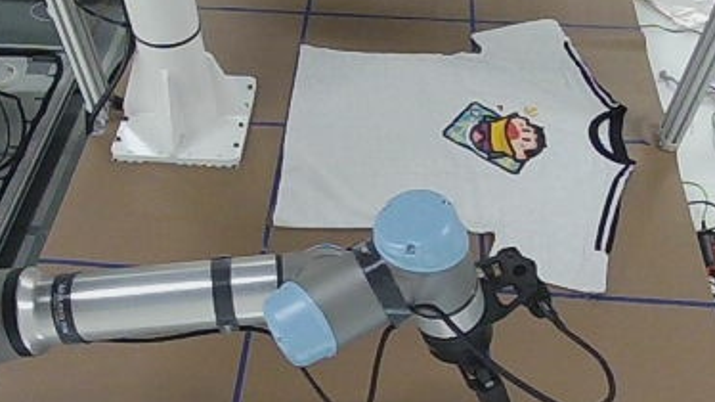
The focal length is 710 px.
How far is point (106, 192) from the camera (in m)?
1.37
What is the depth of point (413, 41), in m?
1.66
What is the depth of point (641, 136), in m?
1.46
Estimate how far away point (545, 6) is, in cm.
173.3
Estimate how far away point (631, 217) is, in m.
1.34
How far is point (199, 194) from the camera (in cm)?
136.7
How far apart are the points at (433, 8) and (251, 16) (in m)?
0.44
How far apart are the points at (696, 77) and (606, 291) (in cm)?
43.6
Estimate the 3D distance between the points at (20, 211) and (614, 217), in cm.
194.8
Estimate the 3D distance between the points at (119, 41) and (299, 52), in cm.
43.0
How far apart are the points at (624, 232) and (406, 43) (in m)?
0.69
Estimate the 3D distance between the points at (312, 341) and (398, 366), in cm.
54.2
